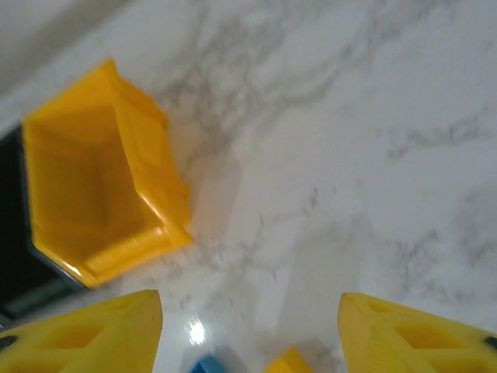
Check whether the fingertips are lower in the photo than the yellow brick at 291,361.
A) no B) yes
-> A
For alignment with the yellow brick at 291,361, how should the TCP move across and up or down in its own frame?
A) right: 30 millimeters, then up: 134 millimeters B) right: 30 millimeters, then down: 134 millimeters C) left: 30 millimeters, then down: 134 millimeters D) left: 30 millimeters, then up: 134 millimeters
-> B
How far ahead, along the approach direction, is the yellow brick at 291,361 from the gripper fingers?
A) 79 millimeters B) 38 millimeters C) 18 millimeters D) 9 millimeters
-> A
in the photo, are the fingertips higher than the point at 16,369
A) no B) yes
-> B
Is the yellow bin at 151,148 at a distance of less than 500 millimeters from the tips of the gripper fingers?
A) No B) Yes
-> B
